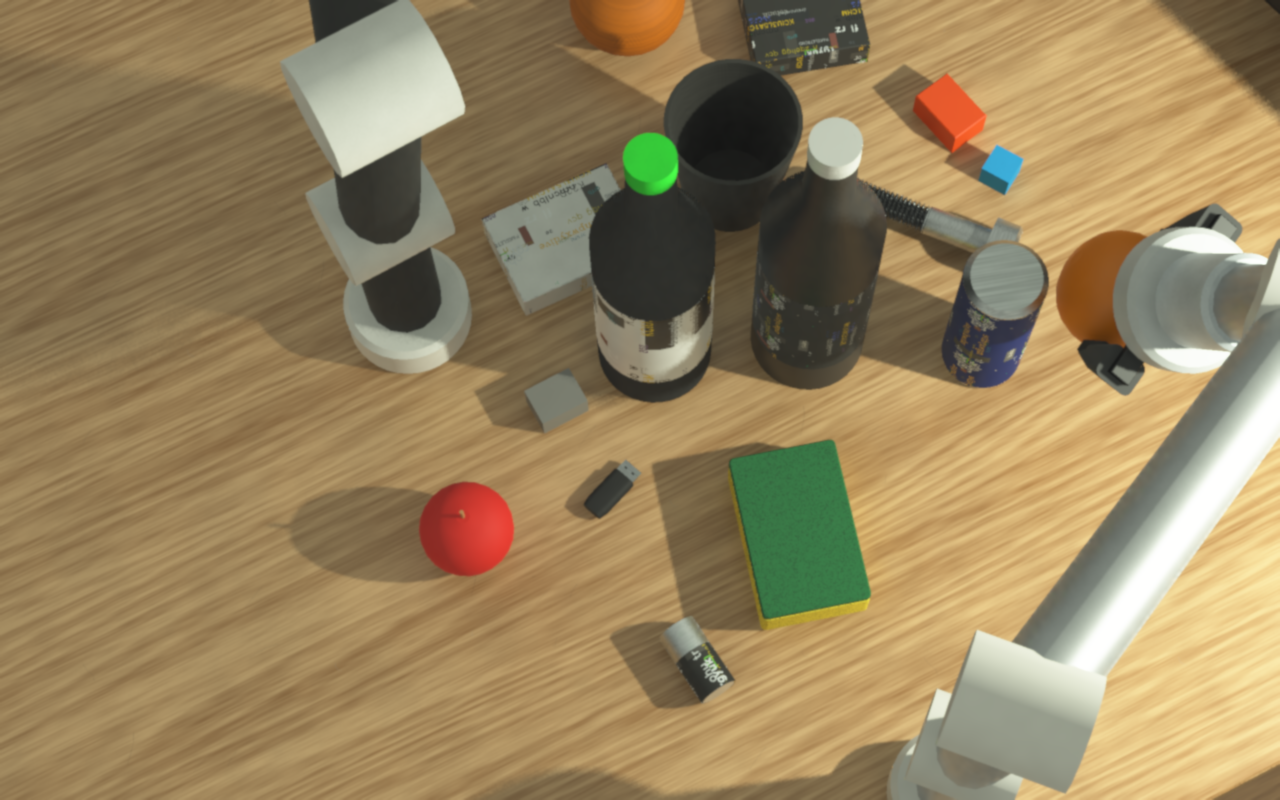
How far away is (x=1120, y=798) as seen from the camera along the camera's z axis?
58.18 inches

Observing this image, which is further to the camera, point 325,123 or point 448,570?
point 448,570

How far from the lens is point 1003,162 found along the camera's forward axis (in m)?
1.601

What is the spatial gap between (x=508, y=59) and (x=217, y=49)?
0.675 ft

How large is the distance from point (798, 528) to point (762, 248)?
0.646 ft

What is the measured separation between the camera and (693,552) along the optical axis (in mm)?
1535

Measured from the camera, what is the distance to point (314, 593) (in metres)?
1.529

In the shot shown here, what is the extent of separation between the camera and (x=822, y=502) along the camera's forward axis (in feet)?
4.950

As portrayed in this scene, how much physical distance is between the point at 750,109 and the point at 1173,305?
38.2 cm

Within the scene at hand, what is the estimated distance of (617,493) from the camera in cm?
153.8

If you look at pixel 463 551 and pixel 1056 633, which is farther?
pixel 463 551

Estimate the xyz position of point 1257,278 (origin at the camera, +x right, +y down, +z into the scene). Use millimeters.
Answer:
(323, -64, 1234)

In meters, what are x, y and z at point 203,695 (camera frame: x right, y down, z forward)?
(-0.279, 0.189, 1.508)

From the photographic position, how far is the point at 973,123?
5.274 feet

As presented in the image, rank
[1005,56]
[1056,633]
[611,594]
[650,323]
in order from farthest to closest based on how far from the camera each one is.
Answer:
[1005,56]
[611,594]
[650,323]
[1056,633]

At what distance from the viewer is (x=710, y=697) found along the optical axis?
149.0cm

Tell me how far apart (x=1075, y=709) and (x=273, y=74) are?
33.43 inches
